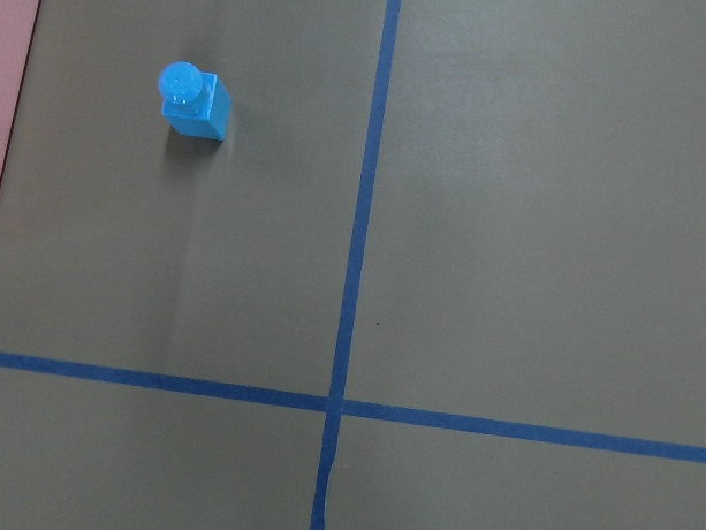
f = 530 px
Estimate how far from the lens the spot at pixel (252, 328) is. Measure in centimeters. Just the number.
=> 35.7
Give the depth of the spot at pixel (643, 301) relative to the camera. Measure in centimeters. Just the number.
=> 35.5
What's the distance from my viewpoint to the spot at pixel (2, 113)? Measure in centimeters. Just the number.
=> 36.2
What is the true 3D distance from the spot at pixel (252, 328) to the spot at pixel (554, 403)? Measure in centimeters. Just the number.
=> 20.5
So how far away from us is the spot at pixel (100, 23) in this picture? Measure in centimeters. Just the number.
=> 38.4
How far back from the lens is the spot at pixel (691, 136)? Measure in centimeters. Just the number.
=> 36.8
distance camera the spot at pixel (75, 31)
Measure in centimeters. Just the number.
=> 38.3
